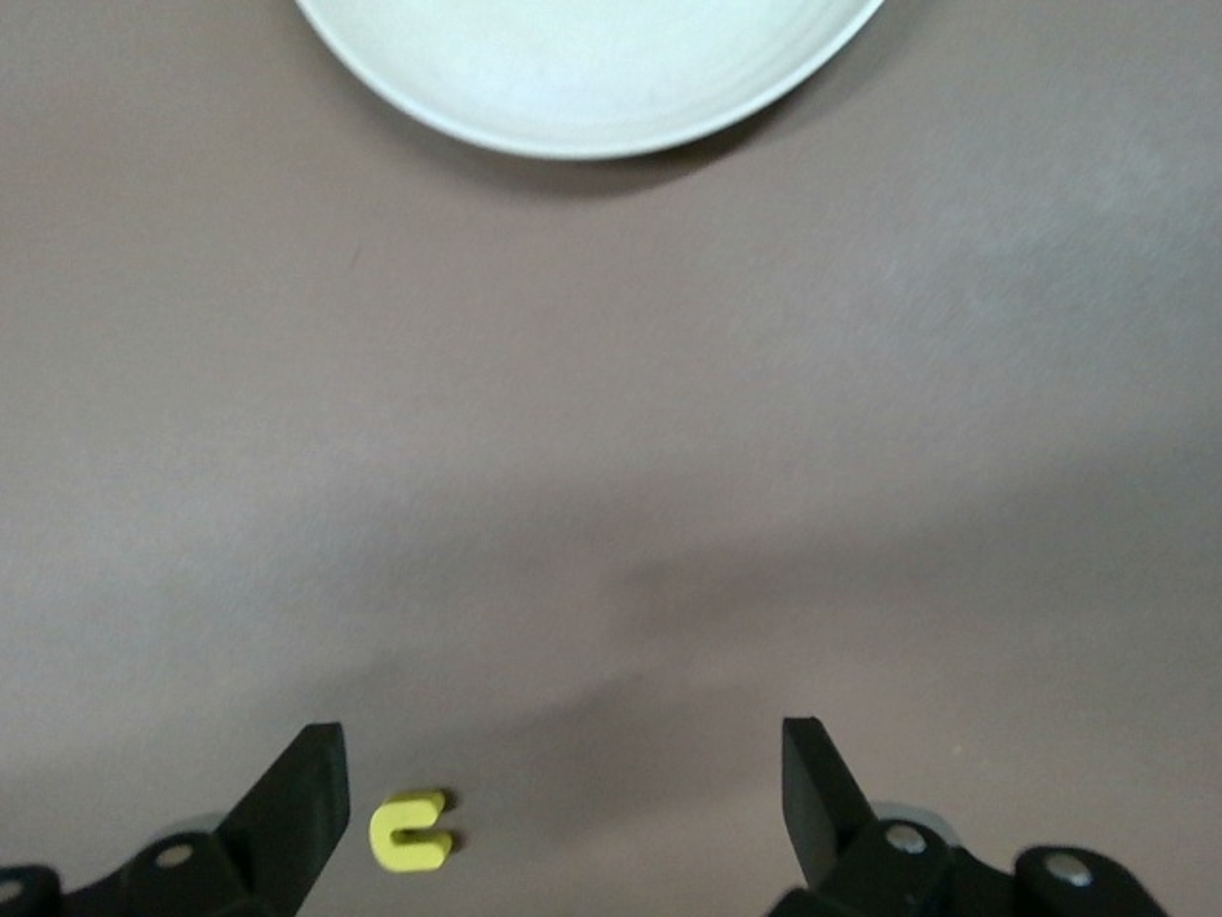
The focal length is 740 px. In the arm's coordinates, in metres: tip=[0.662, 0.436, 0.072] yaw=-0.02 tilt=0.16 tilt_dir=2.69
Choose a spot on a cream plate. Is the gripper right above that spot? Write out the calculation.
Cream plate: pixel (527, 77)
Going straight down, the gripper lands at: (612, 637)
Gap right in the image ≈ -0.022 m
Gap up in the image ≈ 0.173 m
Image right, in the arm's axes = (cos(yaw), sin(yaw)) = (cos(-0.02), sin(-0.02)) = (1.000, -0.020)
Image up, in the arm's axes = (-sin(yaw), cos(yaw)) = (0.020, 1.000)
Move = gap right * image right + gap up * image up = -0.022 * (1.000, -0.020) + 0.173 * (0.020, 1.000) = (-0.019, 0.173) m
New position = tip + move = (0.662, 0.436) + (-0.019, 0.173) = (0.643, 0.609) m
Distance to move = sqrt((-0.019)^2 + 0.173^2) = 0.174 m
Lined up (within 0.02 m)? 0.174 >= 0.02, so no
